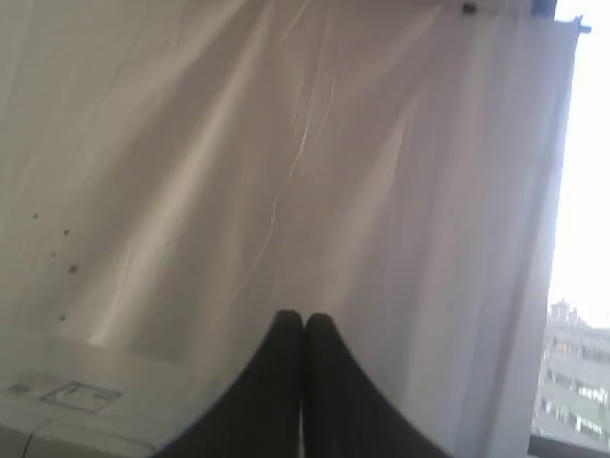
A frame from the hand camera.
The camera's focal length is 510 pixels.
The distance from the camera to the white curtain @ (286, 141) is 0.761 m.
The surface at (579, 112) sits 0.706 m from the camera.
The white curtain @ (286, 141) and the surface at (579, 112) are 0.411 m apart.
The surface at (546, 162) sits 0.703 m from the camera.
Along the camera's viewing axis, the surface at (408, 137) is 0.738 m out.
